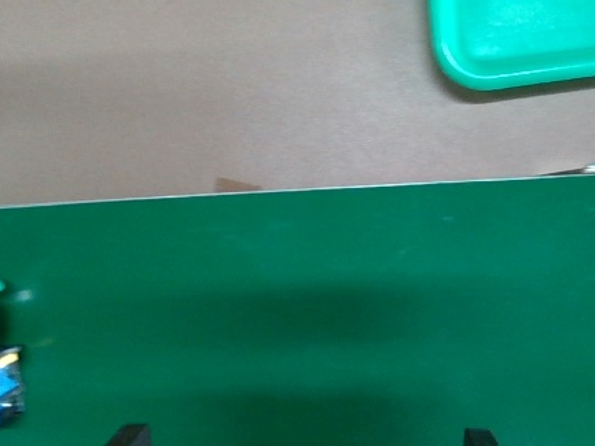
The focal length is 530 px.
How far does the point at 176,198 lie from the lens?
27.5 cm

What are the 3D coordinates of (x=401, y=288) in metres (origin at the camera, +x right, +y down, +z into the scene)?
(0.053, 0.033, 0.263)

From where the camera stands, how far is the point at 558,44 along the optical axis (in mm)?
313

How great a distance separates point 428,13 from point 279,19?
0.299 ft

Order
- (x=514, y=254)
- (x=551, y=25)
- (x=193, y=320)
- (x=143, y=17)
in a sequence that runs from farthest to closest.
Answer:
(x=143, y=17) > (x=551, y=25) > (x=193, y=320) > (x=514, y=254)

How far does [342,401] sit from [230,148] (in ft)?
0.562

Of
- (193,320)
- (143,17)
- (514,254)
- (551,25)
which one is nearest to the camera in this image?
(514,254)

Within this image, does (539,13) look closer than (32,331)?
No

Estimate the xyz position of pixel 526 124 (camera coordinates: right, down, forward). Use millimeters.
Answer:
(142, -61, 319)

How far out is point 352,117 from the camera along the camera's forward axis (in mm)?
333

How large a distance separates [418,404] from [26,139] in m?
0.295

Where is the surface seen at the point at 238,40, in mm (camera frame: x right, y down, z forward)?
(-36, -113, 341)

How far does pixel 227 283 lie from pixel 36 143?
179mm

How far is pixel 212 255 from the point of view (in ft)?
0.899

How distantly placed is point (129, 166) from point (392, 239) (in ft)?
0.606

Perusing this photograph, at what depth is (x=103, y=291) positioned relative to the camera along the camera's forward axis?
28.2cm

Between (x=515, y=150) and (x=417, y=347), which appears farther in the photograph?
(x=515, y=150)

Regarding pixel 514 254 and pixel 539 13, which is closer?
pixel 514 254

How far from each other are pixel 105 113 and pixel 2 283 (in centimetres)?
12.5

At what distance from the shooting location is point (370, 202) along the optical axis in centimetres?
26.3

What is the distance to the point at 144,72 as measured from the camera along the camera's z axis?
1.147 ft

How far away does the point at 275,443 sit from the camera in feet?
0.900

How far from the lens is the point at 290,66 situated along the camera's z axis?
0.337m
